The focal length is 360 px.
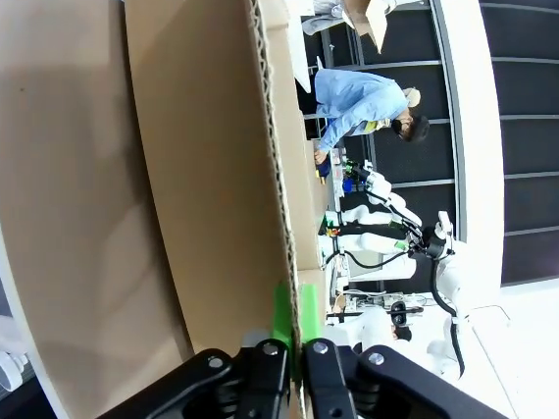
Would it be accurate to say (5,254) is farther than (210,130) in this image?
No

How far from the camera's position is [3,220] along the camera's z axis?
0.440 ft

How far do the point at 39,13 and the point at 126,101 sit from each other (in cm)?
10.1

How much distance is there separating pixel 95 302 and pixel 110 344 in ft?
0.101

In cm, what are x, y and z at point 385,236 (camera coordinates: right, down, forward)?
(73.5, 18.9, 237.8)

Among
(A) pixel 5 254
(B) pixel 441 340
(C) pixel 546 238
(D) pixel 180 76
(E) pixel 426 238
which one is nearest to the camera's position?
(A) pixel 5 254

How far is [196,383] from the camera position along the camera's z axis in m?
0.096

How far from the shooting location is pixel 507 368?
342.2cm

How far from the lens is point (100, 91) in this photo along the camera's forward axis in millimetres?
213

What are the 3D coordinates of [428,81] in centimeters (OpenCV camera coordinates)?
(209.4, -180.0, 450.3)

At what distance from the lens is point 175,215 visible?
0.804 feet

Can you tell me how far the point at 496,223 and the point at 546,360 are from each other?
214.4cm

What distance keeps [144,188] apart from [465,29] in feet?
17.436

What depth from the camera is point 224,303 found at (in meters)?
0.255

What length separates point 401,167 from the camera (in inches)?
189.70

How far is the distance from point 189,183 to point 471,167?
510.7 cm

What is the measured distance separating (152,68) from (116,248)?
0.409 ft

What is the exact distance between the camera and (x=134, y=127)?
25.4cm

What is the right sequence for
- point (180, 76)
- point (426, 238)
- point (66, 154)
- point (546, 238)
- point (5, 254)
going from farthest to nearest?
point (546, 238)
point (426, 238)
point (180, 76)
point (66, 154)
point (5, 254)

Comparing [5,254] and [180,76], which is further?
[180,76]

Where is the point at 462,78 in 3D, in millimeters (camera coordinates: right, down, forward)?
(2534, -1825, 4254)

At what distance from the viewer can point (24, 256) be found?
0.145m

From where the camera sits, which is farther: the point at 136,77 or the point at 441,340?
the point at 441,340
